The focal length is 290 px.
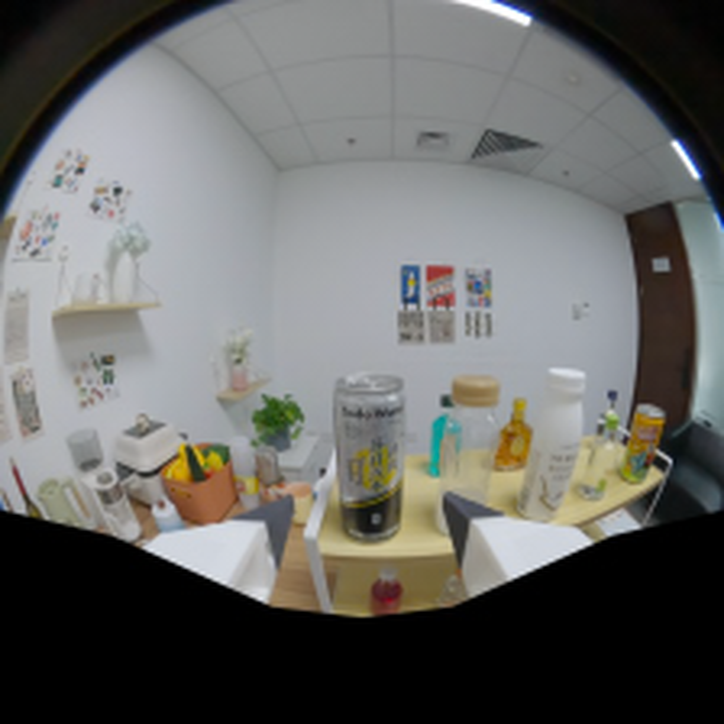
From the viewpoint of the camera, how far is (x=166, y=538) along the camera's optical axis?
0.065 m

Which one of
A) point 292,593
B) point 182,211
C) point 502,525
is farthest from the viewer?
point 182,211

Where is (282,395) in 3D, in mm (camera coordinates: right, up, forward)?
(-620, -250, 2141)

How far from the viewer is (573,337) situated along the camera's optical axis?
1.889 metres

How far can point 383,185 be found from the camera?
1.827 metres

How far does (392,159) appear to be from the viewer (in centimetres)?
178.4

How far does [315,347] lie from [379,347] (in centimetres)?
47.4

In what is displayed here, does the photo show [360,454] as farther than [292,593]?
No

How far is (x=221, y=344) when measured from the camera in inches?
52.60

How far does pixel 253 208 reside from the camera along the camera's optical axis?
1.548 m

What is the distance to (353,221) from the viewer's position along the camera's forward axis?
188.8 cm

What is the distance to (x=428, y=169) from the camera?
1778mm

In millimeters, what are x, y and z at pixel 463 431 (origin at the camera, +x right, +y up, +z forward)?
(78, -52, 203)

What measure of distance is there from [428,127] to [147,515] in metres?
2.407

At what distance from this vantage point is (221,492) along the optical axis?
2.065 feet

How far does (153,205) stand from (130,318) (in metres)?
0.436

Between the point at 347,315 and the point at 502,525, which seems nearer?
the point at 502,525

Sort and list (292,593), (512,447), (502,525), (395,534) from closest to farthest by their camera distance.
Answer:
(502,525), (395,534), (512,447), (292,593)

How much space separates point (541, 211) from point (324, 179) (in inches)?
71.28

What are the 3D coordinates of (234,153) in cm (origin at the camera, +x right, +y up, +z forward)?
(-73.5, 121.2, 114.3)

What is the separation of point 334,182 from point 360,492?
223.5cm

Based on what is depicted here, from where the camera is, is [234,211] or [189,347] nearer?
[189,347]

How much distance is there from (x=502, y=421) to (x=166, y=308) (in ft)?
7.590
